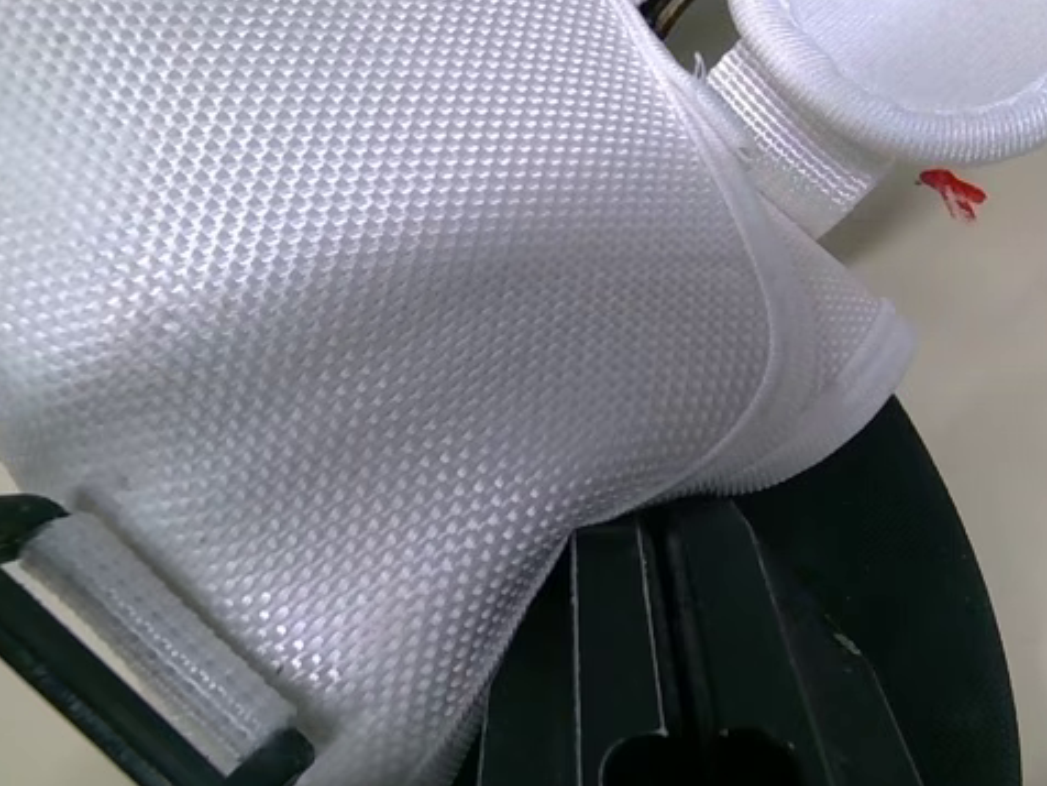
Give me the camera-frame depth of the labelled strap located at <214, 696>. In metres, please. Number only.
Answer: 0.065
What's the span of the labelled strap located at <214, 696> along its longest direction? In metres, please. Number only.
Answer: 0.024
